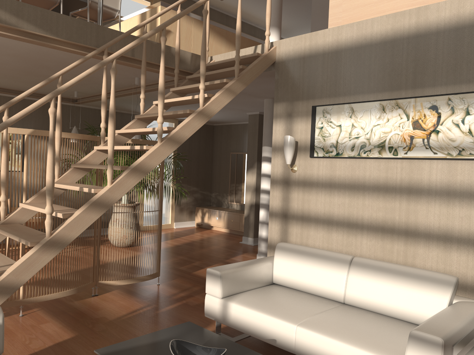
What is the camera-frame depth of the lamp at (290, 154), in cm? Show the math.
Opposite edges: (291, 136), (291, 172)
Physical span across the view ~ 34.7 cm
Span in the image = 172 - 136 = 36 px
Focal length ~ 410 px
Depth = focal length * physical span / span in the image = 410 * 34.7 / 36 = 395.2 cm
